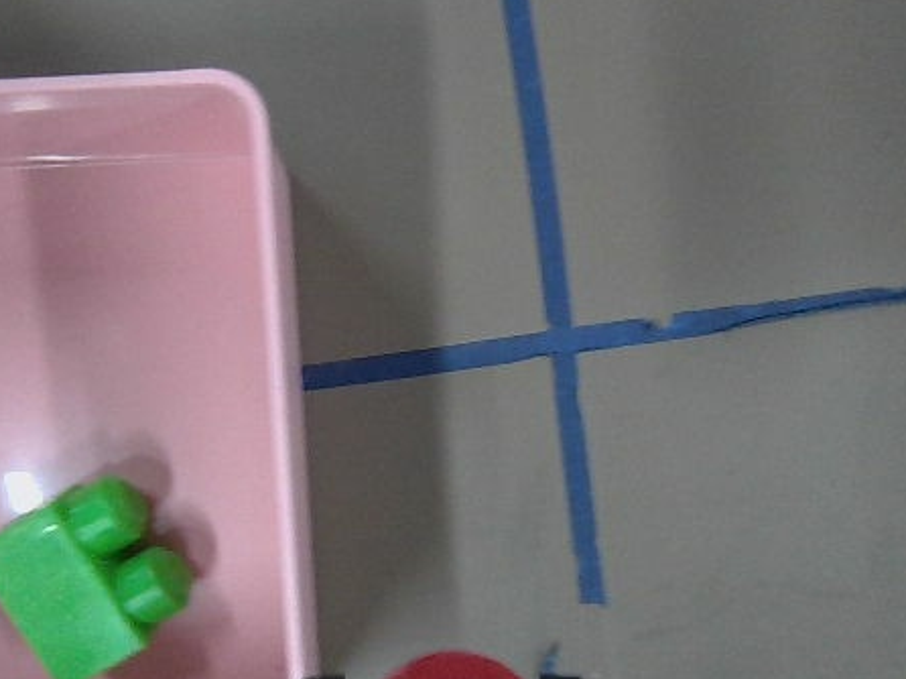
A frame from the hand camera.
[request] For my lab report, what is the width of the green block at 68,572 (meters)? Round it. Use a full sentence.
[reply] The true width of the green block at 68,572 is 0.05 m.
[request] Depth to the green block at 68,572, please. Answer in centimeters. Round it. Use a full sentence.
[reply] The depth of the green block at 68,572 is 32 cm.
